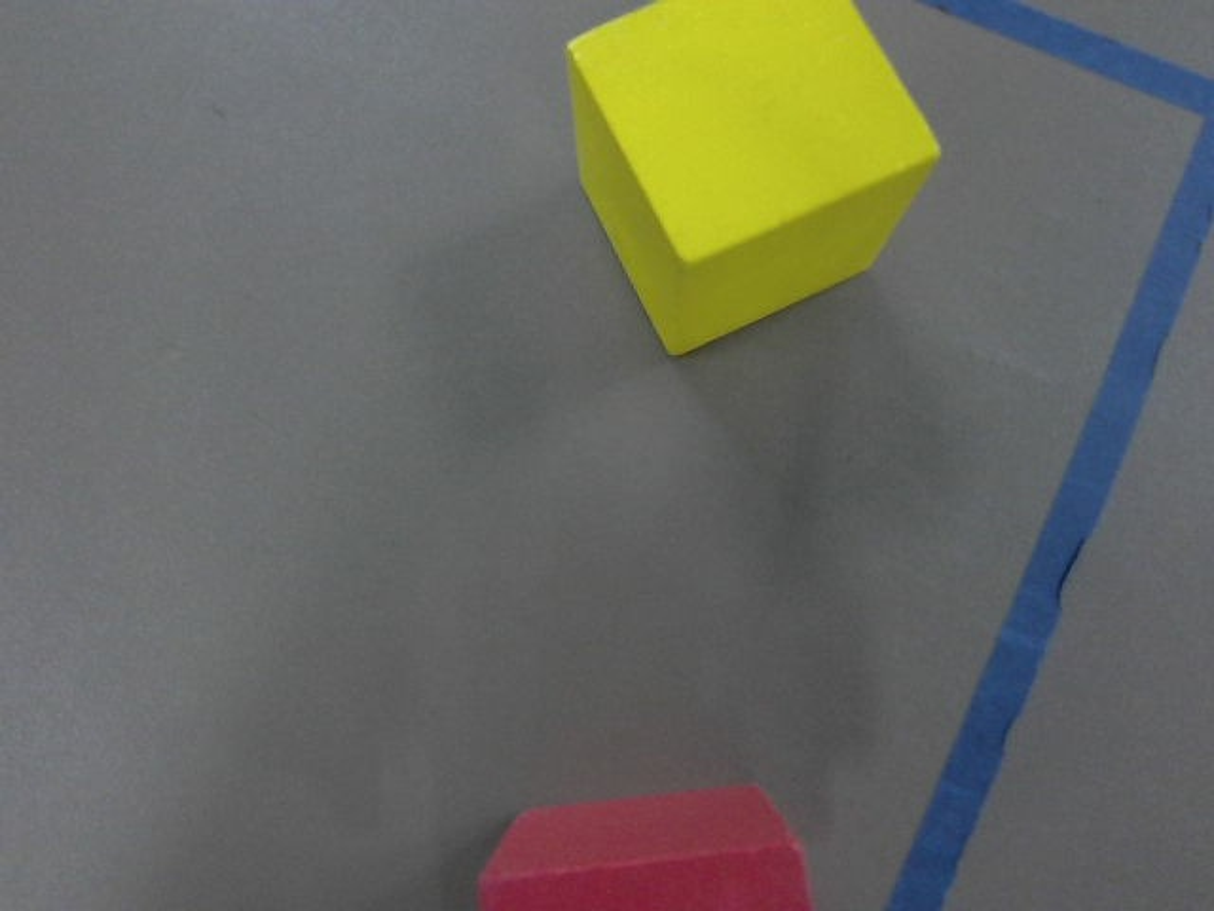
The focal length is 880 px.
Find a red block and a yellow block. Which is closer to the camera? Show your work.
Red block: pixel (717, 849), depth ~ 13.6 cm
Yellow block: pixel (755, 147), depth ~ 15.6 cm
Depths: 13.6 < 15.6
Closer: red block
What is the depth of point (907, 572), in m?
0.19
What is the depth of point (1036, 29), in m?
0.21
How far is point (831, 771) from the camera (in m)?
0.18
